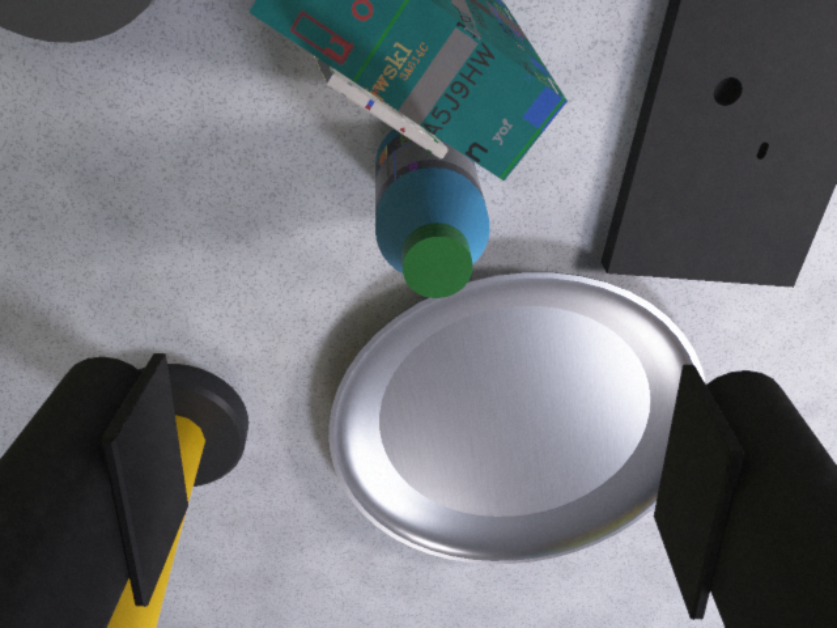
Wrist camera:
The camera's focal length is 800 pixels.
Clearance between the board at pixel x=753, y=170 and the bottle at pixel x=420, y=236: 8 centimeters
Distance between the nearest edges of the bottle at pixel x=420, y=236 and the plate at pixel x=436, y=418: 4 centimeters
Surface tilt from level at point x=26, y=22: 0 deg
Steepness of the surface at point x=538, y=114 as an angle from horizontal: 0 deg
